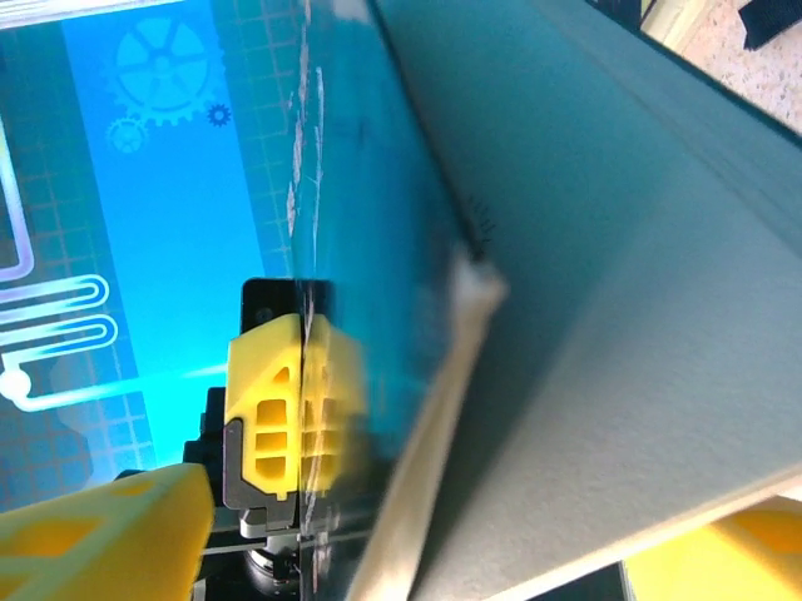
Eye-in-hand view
the dark strap @ (772, 19) L/R of the fingertips: Right.
wrist frame vert delta from the gripper's centerline to the dark strap @ (772, 19): 10 cm up.
